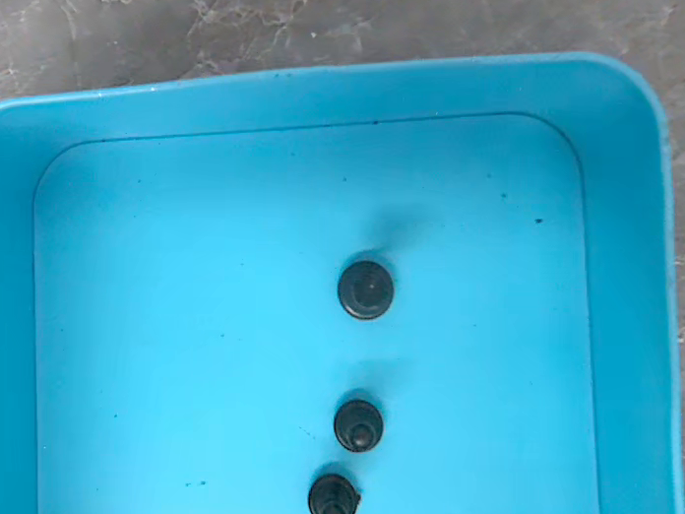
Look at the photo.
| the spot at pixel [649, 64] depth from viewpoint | 23 centimeters |
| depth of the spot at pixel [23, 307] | 21 centimeters |
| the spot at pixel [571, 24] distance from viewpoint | 23 centimeters |
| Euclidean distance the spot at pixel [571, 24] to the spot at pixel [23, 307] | 20 centimeters |
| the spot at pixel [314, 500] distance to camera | 21 centimeters |
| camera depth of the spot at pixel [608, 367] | 21 centimeters |
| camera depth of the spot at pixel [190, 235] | 22 centimeters |
